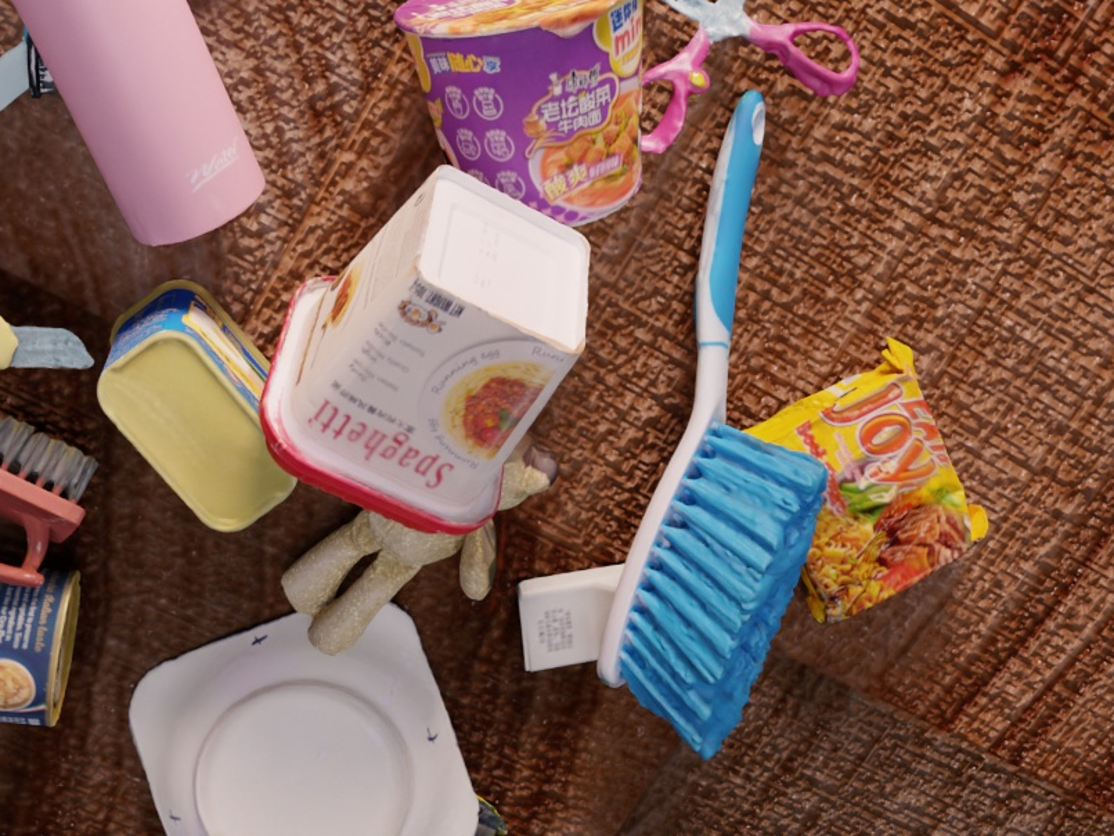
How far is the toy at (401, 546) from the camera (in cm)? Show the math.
Endpoints: (284, 591), (557, 467)
True size ≈ 15.1 cm
Apparent size = √((557 - 284)² + (591 - 467)²) = 300 px
Focal length ≈ 1270 px
Depth = focal length × true size / apparent size = 1270 × 15.1 / 300 = 63.9 cm
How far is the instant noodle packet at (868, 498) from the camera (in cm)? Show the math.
Endpoints: (821, 390), (910, 586)
True size ≈ 11.4 cm
Apparent size = √((910 - 821)² + (586 - 390)²) = 215 px
Depth = focal length × true size / apparent size = 1270 × 11.4 / 215 = 67.3 cm
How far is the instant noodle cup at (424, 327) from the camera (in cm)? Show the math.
Endpoints: (503, 194), (349, 501)
True size ≈ 14.7 cm
Apparent size = √((503 - 349)² + (501 - 194)²) = 343 px
Depth = focal length × true size / apparent size = 1270 × 14.7 / 343 = 54.4 cm
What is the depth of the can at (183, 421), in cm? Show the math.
Endpoints: (122, 314), (285, 499)
True size ≈ 11.5 cm
Apparent size = √((285 - 122)² + (499 - 314)²) = 247 px
Depth = focal length × true size / apparent size = 1270 × 11.5 / 247 = 59.1 cm
